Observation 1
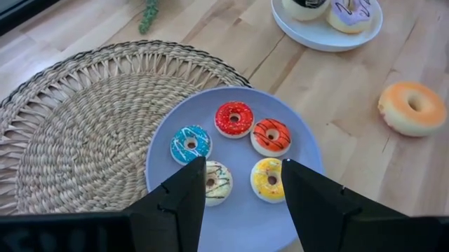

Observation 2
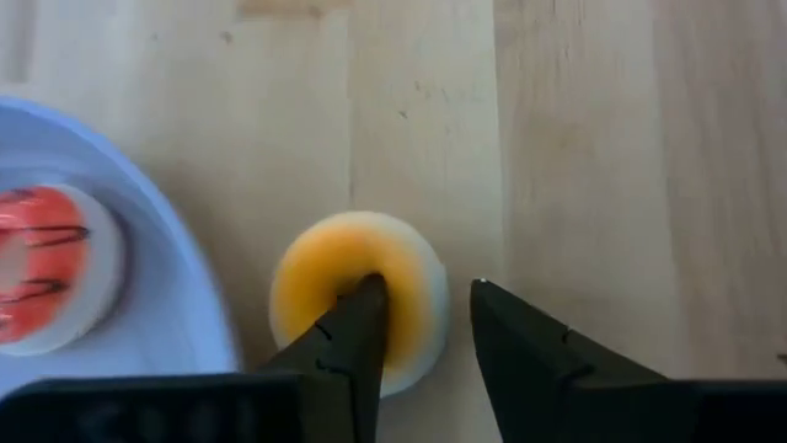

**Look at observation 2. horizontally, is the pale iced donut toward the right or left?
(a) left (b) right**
(a) left

